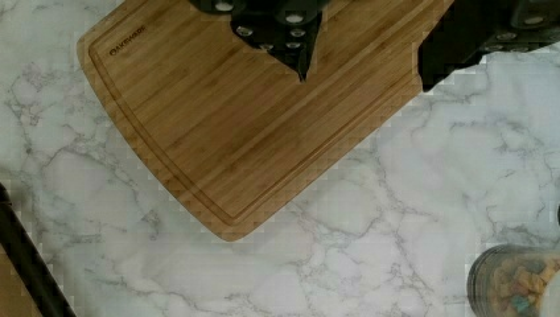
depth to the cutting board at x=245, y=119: 17.5 inches
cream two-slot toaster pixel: Can't see any cream two-slot toaster
